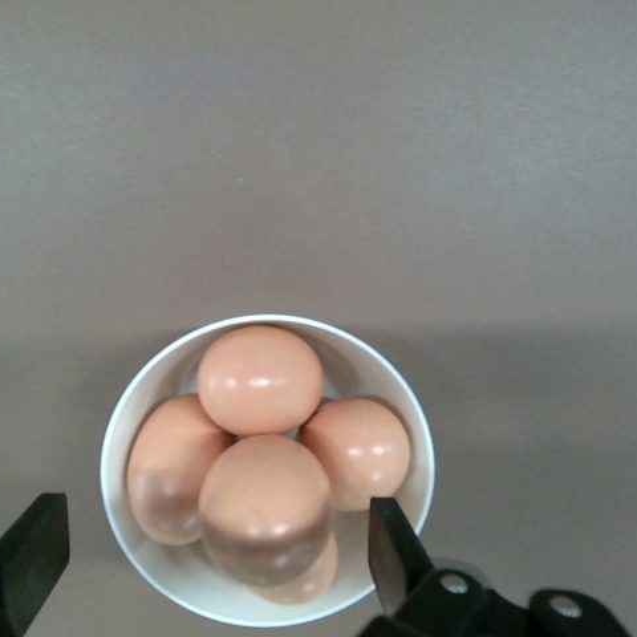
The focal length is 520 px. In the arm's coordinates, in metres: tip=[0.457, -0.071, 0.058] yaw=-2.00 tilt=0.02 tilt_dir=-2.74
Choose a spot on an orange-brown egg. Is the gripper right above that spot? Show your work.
Orange-brown egg: pixel (267, 514)
Where the gripper would land: (222, 507)
Offset right in the picture ≈ 0.014 m
Offset up in the picture ≈ 0.002 m
Picture right, in the arm's axes = (cos(yaw), sin(yaw)) = (cos(-2.00), sin(-2.00)) = (-0.416, -0.909)
Picture up, in the arm's axes = (-sin(yaw), cos(yaw)) = (0.909, -0.416)
Move = offset right × picture right + offset up × picture up = 0.014 × (-0.416, -0.909) + 0.002 × (0.909, -0.416) = (-0.004, -0.014) m
New position = tip + move = (0.457, -0.071) + (-0.004, -0.014) = (0.453, -0.085) m
Length of the move = √((-0.004)² + (-0.014)²) = 0.015 m
Lined up (within 0.02 m)? 0.015 < 0.02, so yes
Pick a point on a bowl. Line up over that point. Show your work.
Bowl: pixel (181, 571)
Where the gripper would land: (222, 507)
Offset right in the picture ≈ -0.018 m
Offset up in the picture ≈ -0.040 m
Picture right, in the arm's axes = (cos(yaw), sin(yaw)) = (cos(-2.00), sin(-2.00)) = (-0.416, -0.909)
Picture up, in the arm's axes = (-sin(yaw), cos(yaw)) = (0.909, -0.416)
Move = offset right × picture right + offset up × picture up = -0.018 × (-0.416, -0.909) + (-0.040) × (0.909, -0.416) = (-0.029, 0.033) m
New position = tip + move = (0.457, -0.071) + (-0.029, 0.033) = (0.428, -0.038) m
Length of the move = √((-0.029)² + 0.033²) = 0.044 m
Lined up already (within 0.02 m)? 0.044 ≥ 0.02, so no
